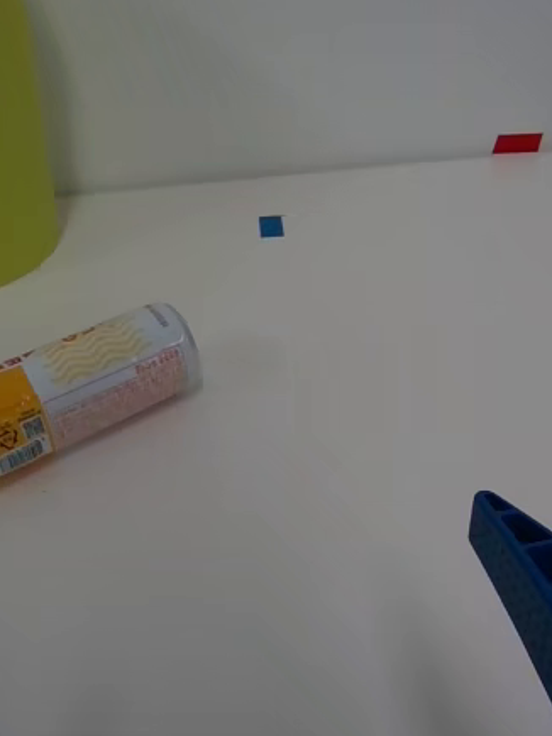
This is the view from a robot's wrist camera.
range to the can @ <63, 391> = 32.1 cm.
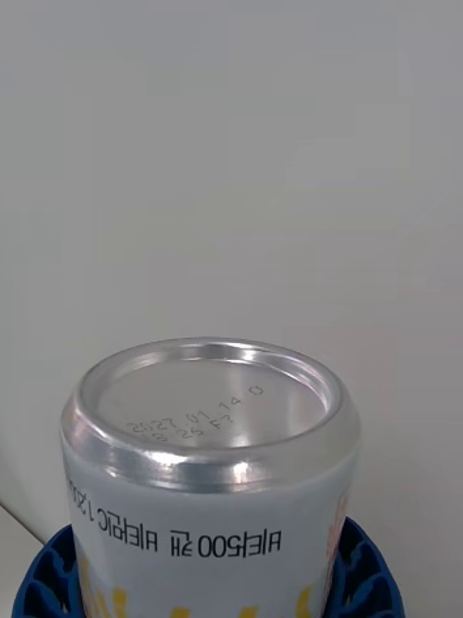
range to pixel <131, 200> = 28.1 cm.
